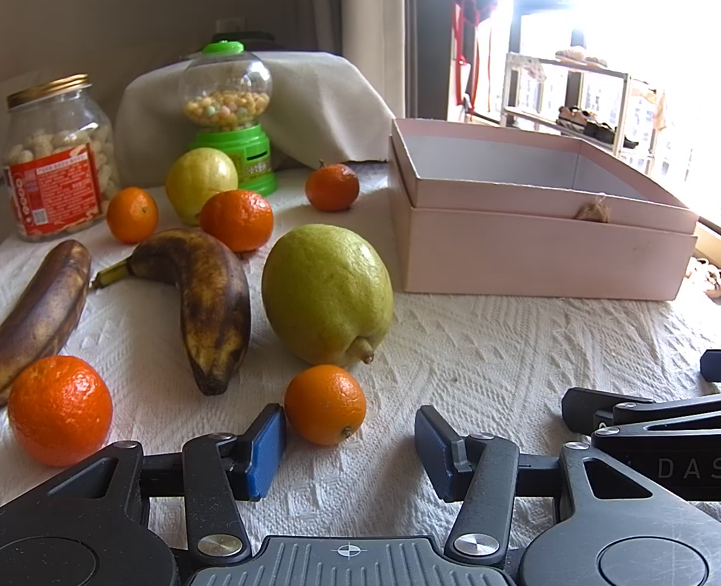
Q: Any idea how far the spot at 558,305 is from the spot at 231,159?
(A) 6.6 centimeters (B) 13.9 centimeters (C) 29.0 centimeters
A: (C) 29.0 centimeters
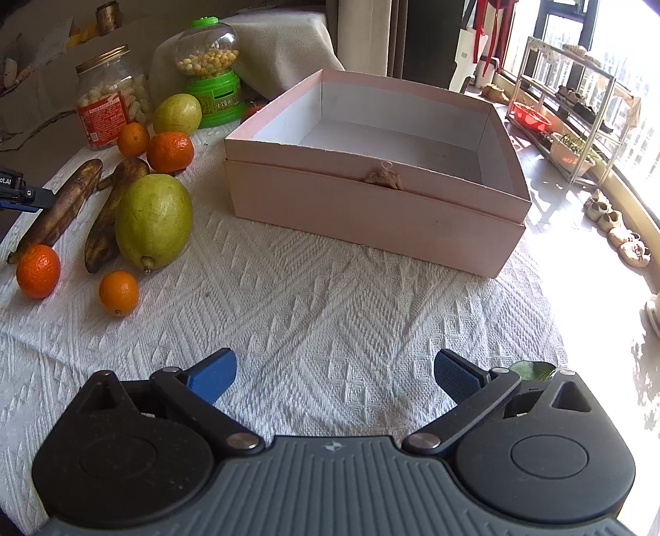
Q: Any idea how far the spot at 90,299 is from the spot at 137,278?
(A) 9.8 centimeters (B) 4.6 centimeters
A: (B) 4.6 centimeters
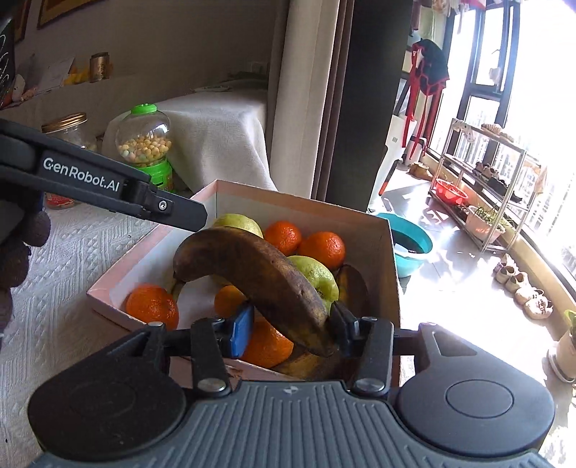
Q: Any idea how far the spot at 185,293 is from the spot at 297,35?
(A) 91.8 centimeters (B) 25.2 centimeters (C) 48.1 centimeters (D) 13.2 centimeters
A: (C) 48.1 centimeters
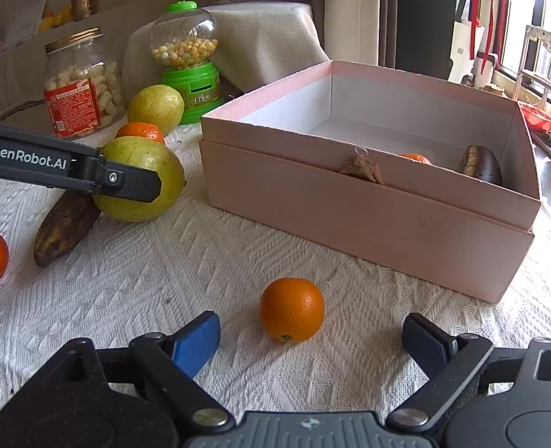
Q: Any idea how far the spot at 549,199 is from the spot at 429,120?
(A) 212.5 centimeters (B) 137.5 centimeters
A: (B) 137.5 centimeters
